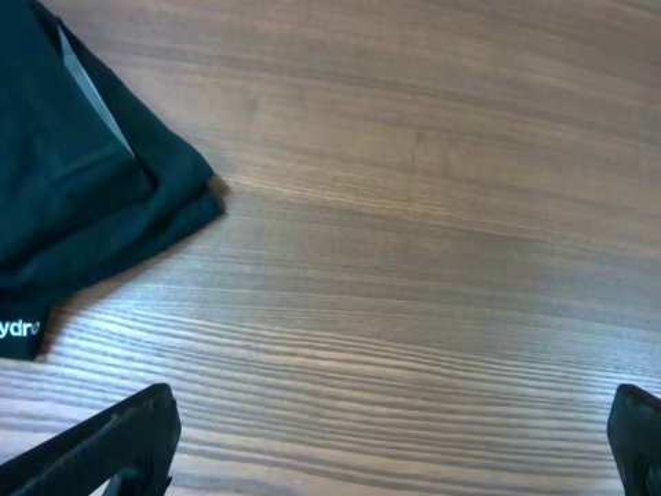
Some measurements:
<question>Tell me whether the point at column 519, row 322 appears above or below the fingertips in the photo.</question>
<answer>The point at column 519, row 322 appears above the fingertips in the photo.</answer>
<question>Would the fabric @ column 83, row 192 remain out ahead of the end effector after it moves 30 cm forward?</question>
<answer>no</answer>
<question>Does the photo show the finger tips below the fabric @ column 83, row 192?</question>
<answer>Yes.</answer>
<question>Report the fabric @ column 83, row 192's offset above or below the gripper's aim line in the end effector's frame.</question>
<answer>Move 2.9 cm down.</answer>
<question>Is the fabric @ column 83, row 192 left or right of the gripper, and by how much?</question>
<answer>22.2 cm to the left or so.</answer>
